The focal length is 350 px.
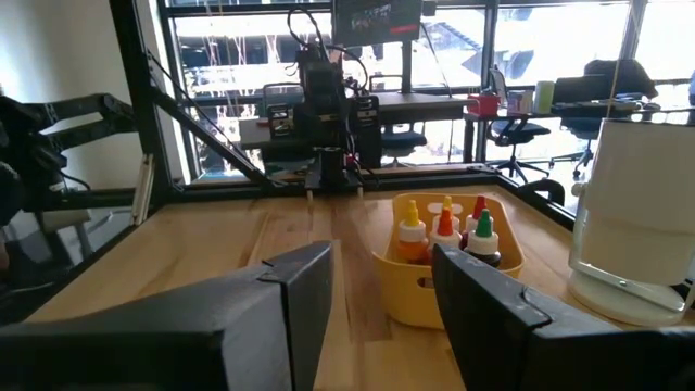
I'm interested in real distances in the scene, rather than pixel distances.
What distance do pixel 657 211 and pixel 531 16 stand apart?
360.3cm

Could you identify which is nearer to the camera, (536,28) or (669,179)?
(669,179)

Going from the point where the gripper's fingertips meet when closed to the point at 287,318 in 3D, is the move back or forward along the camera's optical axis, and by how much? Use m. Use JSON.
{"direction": "back", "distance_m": 0.043}

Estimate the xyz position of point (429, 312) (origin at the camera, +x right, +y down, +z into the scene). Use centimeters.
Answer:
(7.3, 11.0, 34.2)

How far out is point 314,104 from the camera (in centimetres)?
57.6

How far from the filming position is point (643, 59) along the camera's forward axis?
311.7 centimetres

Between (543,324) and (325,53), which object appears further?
(325,53)

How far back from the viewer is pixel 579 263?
416mm

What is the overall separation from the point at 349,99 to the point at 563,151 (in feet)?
10.632

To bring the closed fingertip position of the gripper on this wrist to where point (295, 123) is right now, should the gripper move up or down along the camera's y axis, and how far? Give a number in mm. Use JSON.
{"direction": "up", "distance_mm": 139}

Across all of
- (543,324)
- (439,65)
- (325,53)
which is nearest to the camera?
(543,324)

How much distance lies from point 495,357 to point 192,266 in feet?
1.621

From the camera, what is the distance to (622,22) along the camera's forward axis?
312.9 centimetres

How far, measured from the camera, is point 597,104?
2397mm

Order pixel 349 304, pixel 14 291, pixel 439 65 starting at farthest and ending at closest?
pixel 439 65 > pixel 14 291 > pixel 349 304

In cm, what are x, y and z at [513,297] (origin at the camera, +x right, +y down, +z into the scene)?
(3.2, 2.0, 7.0)

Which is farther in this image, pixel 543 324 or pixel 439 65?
pixel 439 65

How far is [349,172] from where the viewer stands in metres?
0.794

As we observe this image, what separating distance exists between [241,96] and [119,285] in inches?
99.98

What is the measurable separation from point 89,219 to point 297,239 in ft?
1.416

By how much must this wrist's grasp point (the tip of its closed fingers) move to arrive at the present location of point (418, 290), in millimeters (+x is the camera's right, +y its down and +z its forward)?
(51, 68, 224)

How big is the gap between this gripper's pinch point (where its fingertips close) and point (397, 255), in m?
0.264

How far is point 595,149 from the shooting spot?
1.192 feet

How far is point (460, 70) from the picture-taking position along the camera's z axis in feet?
10.906

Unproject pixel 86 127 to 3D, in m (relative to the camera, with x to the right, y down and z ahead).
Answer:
(-0.551, -0.146, 0.720)

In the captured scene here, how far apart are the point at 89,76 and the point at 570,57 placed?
12.391 ft

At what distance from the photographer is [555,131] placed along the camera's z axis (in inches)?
115.75
